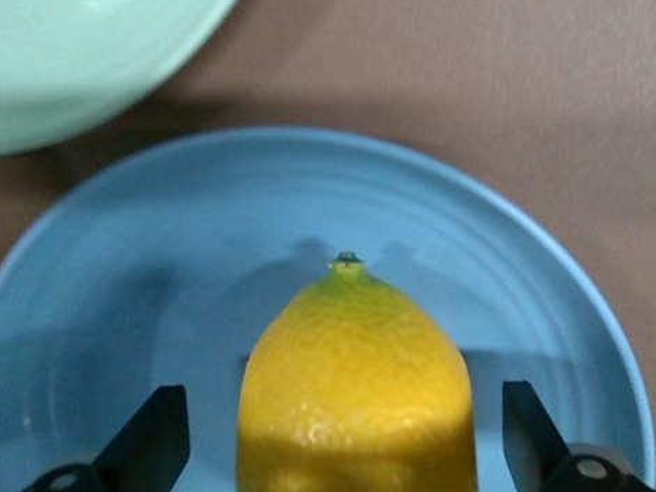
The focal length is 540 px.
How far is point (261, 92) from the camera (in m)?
0.159
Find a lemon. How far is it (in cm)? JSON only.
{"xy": [352, 402], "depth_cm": 11.1}
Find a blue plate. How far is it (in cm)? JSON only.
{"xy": [103, 304], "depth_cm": 16.2}
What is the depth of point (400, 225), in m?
0.149
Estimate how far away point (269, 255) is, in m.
0.159
